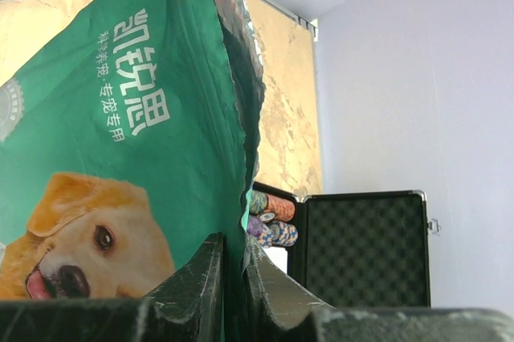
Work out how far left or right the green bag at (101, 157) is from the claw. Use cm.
6.5 cm left
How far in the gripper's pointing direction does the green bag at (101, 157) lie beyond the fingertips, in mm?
52 mm
